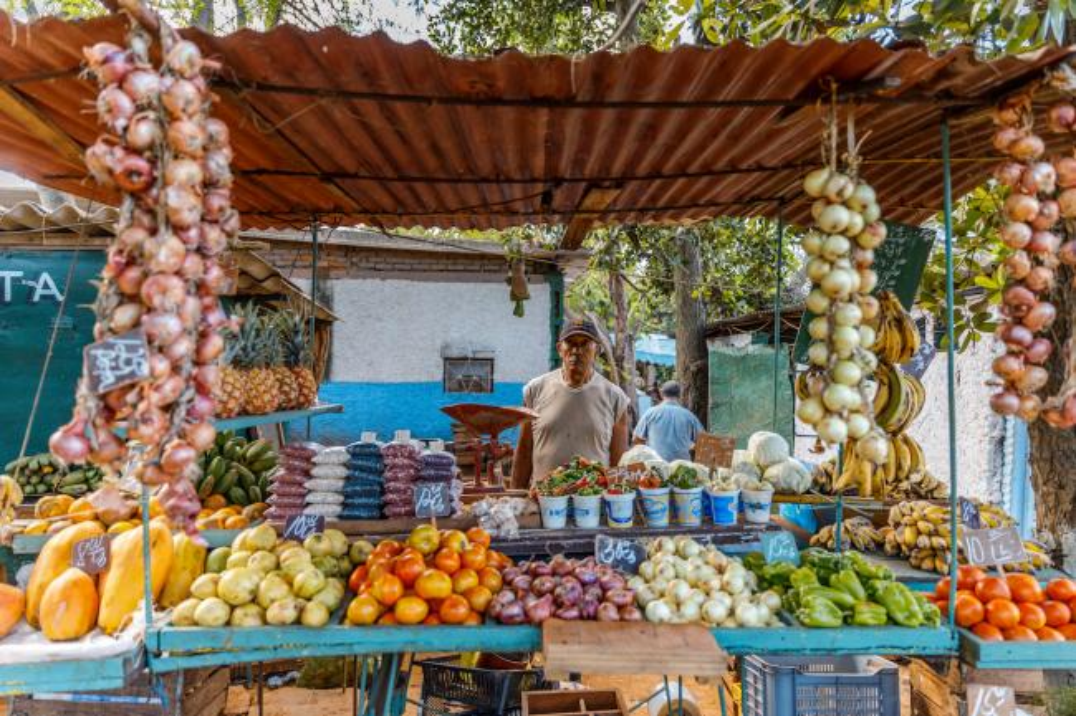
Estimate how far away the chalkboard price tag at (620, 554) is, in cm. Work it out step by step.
Edge pixels: (593, 554), (646, 554)
Real span ≈ 25.7 cm
Span in the image = 646 - 593 = 53 px
Focal length ≈ 620 px
Depth = focal length · real span / span in the image = 620 · 25.7 / 53 = 300.6 cm
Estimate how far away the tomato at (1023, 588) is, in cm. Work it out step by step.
Edge pixels: (1006, 574), (1044, 599)
Real span ≈ 20.1 cm
Span in the image = √((1044 - 1006)² + (599 - 574)²) = 45 px
Depth = focal length · real span / span in the image = 620 · 20.1 / 45 = 276.9 cm
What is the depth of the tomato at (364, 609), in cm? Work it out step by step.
Edge pixels: (346, 610), (383, 610)
Real span ≈ 15.2 cm
Span in the image = 383 - 346 = 37 px
Depth = focal length · real span / span in the image = 620 · 15.2 / 37 = 254.7 cm
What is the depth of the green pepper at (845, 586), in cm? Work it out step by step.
Edge pixels: (829, 577), (867, 598)
Real span ≈ 19.6 cm
Span in the image = √((867 - 829)² + (598 - 577)²) = 43 px
Depth = focal length · real span / span in the image = 620 · 19.6 / 43 = 282.6 cm
